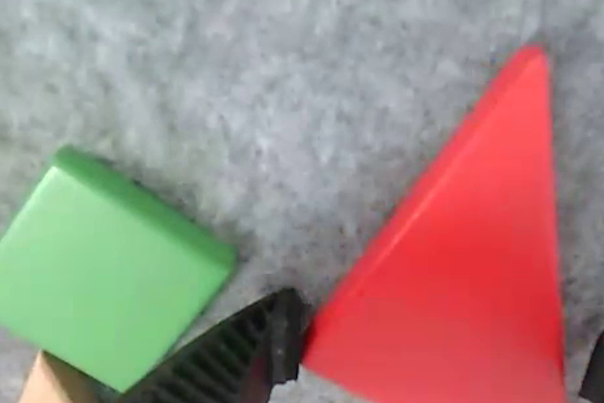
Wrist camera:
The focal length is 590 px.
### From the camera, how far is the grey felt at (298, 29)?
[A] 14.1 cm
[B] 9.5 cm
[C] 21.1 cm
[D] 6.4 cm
B

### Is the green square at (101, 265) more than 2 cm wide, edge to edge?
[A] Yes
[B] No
A

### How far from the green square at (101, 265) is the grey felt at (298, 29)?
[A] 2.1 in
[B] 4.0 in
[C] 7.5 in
A

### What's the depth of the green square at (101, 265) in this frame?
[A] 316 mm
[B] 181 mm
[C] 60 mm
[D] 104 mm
D

